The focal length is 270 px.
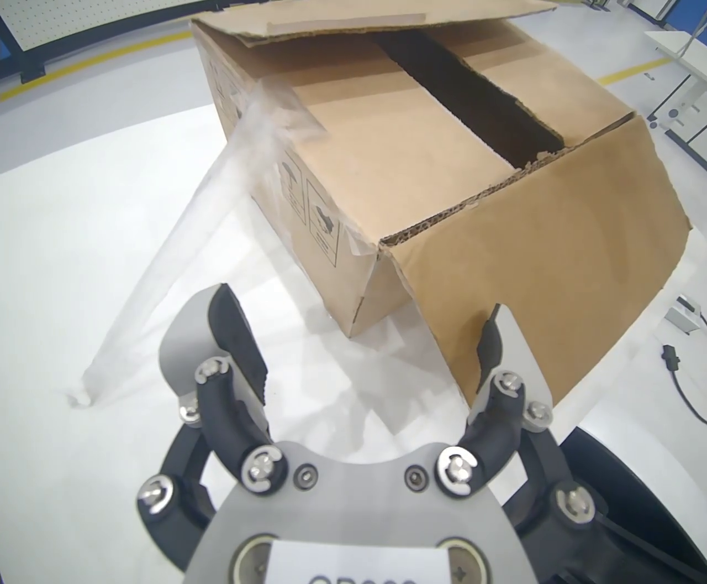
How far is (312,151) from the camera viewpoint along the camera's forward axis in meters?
0.14

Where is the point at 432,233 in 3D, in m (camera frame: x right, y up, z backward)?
(0.036, 0.028, -0.126)

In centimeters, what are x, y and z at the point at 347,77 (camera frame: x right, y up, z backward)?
(-0.7, 14.1, -16.7)

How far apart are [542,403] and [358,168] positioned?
129 mm

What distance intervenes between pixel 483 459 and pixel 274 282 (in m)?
0.25

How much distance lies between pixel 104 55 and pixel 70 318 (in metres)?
2.03

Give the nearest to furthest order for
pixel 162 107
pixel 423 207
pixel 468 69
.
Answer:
pixel 423 207
pixel 468 69
pixel 162 107

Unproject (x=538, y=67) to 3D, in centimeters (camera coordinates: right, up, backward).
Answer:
(16.6, 20.6, -22.3)

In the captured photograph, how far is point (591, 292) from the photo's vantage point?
0.16 m

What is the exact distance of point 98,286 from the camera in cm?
25.3

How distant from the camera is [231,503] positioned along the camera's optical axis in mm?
55

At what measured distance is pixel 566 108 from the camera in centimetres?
20.1

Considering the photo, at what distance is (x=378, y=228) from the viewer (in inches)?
4.89

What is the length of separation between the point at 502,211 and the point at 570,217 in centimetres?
6.0

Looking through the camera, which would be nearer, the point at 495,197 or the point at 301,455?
the point at 301,455

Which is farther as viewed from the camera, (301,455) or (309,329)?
(309,329)

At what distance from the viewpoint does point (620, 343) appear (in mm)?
303

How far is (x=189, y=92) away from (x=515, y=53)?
1594 millimetres

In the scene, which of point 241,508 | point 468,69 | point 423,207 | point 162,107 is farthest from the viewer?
point 162,107

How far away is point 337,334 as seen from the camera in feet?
0.87

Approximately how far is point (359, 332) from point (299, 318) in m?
0.06

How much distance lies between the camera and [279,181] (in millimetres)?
188

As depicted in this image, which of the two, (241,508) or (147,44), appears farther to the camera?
(147,44)
